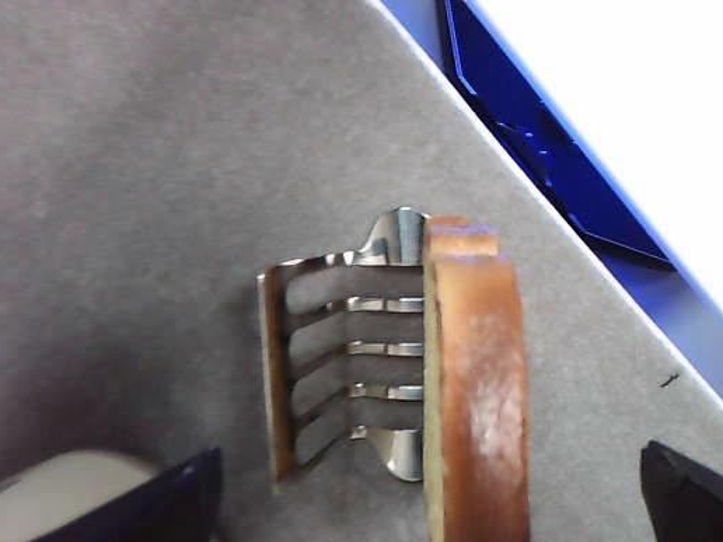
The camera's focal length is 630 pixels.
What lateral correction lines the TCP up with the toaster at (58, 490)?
141 millimeters left or so.
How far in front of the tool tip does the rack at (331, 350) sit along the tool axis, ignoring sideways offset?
147 millimeters more.
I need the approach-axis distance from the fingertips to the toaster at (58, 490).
Around 100 millimeters forward.
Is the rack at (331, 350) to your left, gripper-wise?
yes
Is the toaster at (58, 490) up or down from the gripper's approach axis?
The gripper should go down.
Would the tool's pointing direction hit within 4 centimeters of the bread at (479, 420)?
yes
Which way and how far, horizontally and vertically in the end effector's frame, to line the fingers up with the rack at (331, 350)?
Move the gripper 44 millimeters left and 30 millimeters down.
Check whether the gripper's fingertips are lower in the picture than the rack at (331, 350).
Yes.
